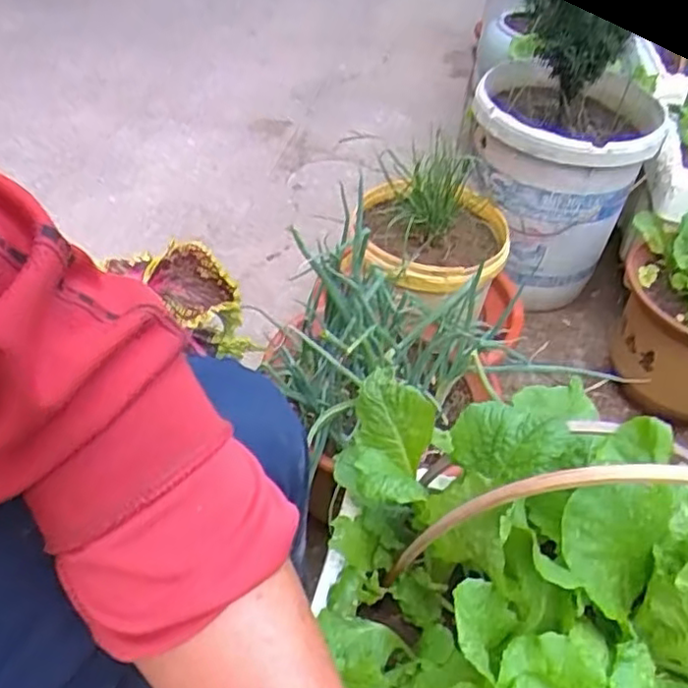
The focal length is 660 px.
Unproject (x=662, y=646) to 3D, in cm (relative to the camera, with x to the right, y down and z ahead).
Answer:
(21.2, 20.1, 44.2)

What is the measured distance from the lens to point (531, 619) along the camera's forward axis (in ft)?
1.351

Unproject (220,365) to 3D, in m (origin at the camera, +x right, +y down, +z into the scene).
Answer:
(-0.073, 0.012, 0.390)

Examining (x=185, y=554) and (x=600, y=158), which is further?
(x=600, y=158)

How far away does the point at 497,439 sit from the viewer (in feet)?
1.523

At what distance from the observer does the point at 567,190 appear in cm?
102.2

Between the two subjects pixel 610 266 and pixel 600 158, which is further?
pixel 610 266

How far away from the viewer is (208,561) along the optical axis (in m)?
0.254

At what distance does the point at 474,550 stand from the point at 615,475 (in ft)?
0.358

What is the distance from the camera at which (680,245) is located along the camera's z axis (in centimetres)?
97.5

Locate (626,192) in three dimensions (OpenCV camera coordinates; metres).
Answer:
(0.450, -0.242, 1.057)

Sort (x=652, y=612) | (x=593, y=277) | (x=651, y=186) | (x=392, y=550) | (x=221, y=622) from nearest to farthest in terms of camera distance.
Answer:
1. (x=221, y=622)
2. (x=652, y=612)
3. (x=392, y=550)
4. (x=651, y=186)
5. (x=593, y=277)

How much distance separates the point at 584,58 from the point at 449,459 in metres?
0.759

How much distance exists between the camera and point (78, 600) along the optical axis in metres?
0.278

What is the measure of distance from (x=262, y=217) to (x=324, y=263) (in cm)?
69.5

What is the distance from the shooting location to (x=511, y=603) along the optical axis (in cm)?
40.4

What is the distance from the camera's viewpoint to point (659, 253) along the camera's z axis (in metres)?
1.067

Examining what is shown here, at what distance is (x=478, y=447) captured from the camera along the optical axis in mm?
473

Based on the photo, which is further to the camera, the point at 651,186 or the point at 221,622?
the point at 651,186

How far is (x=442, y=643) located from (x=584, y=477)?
0.443 ft

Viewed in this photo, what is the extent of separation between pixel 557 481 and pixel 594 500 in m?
0.053

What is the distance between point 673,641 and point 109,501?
376mm

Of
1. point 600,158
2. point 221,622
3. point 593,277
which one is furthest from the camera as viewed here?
point 593,277
